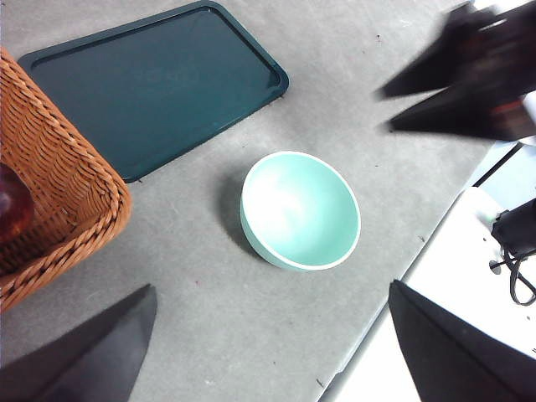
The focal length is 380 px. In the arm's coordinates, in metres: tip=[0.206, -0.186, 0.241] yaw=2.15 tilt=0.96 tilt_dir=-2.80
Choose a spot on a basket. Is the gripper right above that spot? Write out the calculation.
Basket: at (80, 196)
Going straight down, the gripper lands at: (188, 382)
Gap right in the image: about -0.104 m
Gap up in the image: about 0.123 m
Image right, in the arm's axes = (cos(yaw), sin(yaw)) = (cos(2.15), sin(2.15)) = (-0.547, 0.837)
Image up, in the arm's axes = (-sin(yaw), cos(yaw)) = (-0.837, -0.547)
Move = gap right * image right + gap up * image up = -0.104 * (-0.547, 0.837) + 0.123 * (-0.837, -0.547) = (-0.046, -0.154) m
Goal = tip + move = (0.206, -0.186) + (-0.046, -0.154) = (0.160, -0.340) m
Distance to move = sqrt((-0.046)^2 + (-0.154)^2) = 0.161 m
Lined up (within 0.02 m)? 0.161 >= 0.02, so no
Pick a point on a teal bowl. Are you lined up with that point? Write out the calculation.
Teal bowl: at (300, 219)
Going straight down, the gripper lands at: (188, 382)
Gap right in the image: about 0.100 m
Gap up in the image: about 0.162 m
Image right, in the arm's axes = (cos(yaw), sin(yaw)) = (cos(2.15), sin(2.15)) = (-0.547, 0.837)
Image up, in the arm's axes = (-sin(yaw), cos(yaw)) = (-0.837, -0.547)
Move = gap right * image right + gap up * image up = 0.100 * (-0.547, 0.837) + 0.162 * (-0.837, -0.547) = (-0.190, -0.005) m
Goal = tip + move = (0.206, -0.186) + (-0.190, -0.005) = (0.016, -0.191) m
Distance to move = sqrt((-0.190)^2 + (-0.005)^2) = 0.190 m
Lined up (within 0.02 m)? 0.190 >= 0.02, so no
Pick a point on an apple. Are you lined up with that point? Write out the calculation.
Apple: at (15, 197)
Going straight down, the gripper lands at: (188, 382)
Gap right in the image: about -0.137 m
Gap up in the image: about 0.100 m
Image right, in the arm's axes = (cos(yaw), sin(yaw)) = (cos(2.15), sin(2.15)) = (-0.547, 0.837)
Image up, in the arm's axes = (-sin(yaw), cos(yaw)) = (-0.837, -0.547)
Move = gap right * image right + gap up * image up = -0.137 * (-0.547, 0.837) + 0.100 * (-0.837, -0.547) = (-0.009, -0.169) m
Goal = tip + move = (0.206, -0.186) + (-0.009, -0.169) = (0.197, -0.355) m
Distance to move = sqrt((-0.009)^2 + (-0.169)^2) = 0.169 m
Lined up (within 0.02 m)? 0.169 >= 0.02, so no
